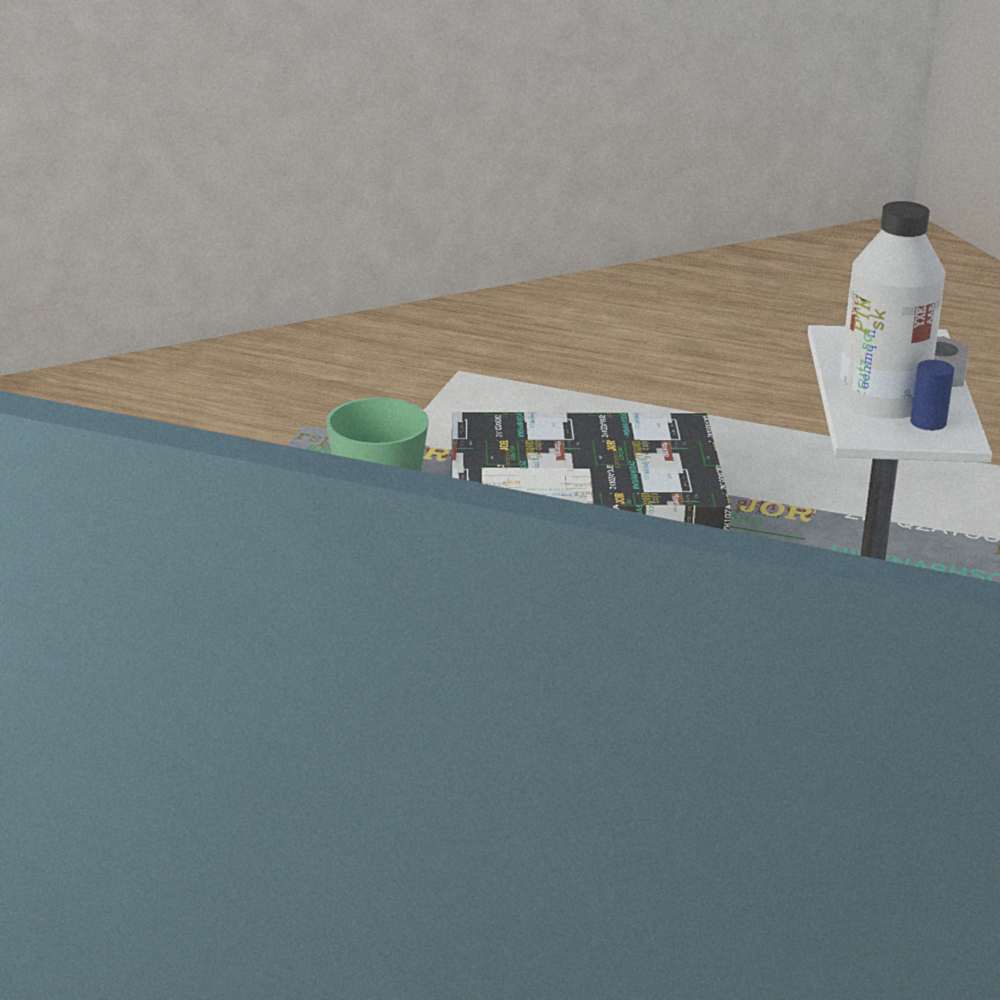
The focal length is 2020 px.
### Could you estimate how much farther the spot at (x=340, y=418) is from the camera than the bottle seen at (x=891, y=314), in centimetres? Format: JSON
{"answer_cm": 34}

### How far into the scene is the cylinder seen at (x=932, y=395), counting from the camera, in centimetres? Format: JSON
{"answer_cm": 131}

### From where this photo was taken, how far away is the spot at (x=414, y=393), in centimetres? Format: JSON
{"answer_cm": 389}

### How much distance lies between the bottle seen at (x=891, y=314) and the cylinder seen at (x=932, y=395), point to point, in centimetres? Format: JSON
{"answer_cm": 6}

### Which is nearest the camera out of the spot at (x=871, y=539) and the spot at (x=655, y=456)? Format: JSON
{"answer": "spot at (x=871, y=539)"}

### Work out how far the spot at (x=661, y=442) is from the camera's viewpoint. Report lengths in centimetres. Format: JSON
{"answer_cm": 168}

